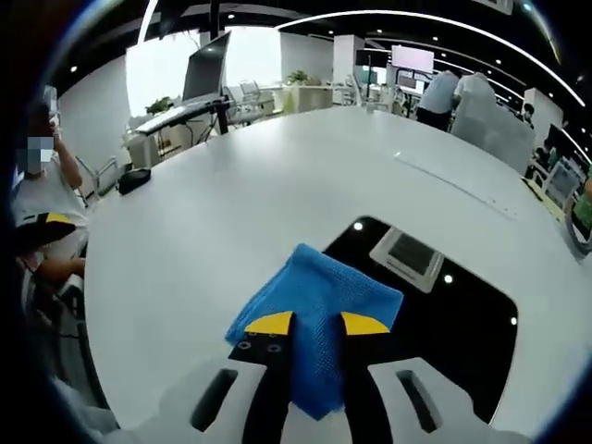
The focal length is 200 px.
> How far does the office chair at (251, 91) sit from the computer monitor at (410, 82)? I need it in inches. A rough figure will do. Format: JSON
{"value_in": 114}
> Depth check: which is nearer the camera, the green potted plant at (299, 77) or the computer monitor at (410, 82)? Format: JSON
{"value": "computer monitor"}
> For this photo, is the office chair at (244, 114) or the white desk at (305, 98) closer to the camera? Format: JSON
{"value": "office chair"}
